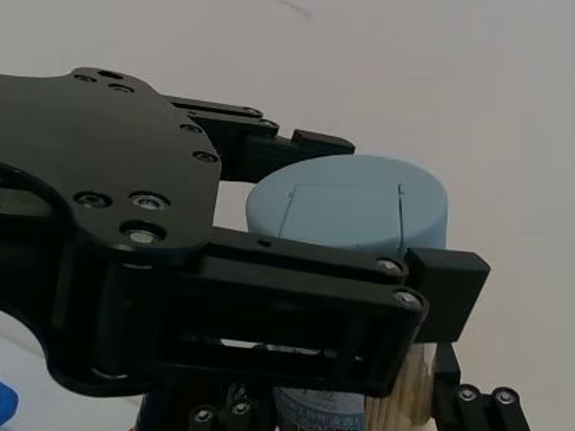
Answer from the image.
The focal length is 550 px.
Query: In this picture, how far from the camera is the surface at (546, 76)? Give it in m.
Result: 0.343 m
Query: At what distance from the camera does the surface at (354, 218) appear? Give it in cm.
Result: 10.7 cm
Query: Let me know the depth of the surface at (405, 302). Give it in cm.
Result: 8.8 cm
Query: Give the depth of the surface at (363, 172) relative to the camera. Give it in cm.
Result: 12.4 cm
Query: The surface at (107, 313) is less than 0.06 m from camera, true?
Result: no
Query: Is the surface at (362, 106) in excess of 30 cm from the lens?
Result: yes
